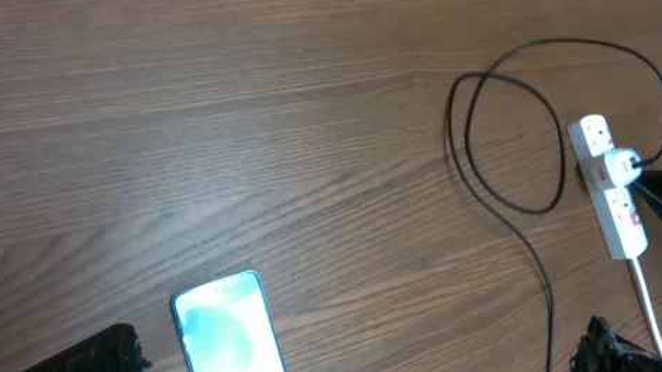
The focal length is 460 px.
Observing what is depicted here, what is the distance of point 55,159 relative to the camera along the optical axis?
388mm

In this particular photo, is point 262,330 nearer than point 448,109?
Yes

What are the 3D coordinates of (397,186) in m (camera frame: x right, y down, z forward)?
(0.075, 0.001, 0.507)

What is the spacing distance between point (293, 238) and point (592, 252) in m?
0.431

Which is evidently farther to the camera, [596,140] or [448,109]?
[596,140]

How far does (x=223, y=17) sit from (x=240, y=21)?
1.7cm

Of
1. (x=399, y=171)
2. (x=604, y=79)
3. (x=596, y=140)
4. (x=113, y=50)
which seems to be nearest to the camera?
(x=113, y=50)

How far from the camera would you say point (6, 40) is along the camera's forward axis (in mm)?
392

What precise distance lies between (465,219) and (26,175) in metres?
0.432

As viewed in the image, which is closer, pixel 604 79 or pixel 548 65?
pixel 548 65

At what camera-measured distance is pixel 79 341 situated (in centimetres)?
36.9

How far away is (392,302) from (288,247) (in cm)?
12.6

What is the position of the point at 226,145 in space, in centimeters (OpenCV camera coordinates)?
(-9.8, -3.8, 44.4)

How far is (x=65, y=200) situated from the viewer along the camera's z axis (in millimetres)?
385

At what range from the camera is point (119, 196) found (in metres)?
0.400

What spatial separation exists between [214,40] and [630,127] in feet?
2.114

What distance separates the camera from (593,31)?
0.711 m

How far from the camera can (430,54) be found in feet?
1.851

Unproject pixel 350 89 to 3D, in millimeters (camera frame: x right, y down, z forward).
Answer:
(22, -107, 508)

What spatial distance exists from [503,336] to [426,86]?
0.312 metres

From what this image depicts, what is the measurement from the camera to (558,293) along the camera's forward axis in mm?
569

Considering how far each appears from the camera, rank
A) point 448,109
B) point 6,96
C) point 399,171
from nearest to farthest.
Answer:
point 6,96 → point 399,171 → point 448,109

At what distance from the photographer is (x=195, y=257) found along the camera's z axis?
412 millimetres
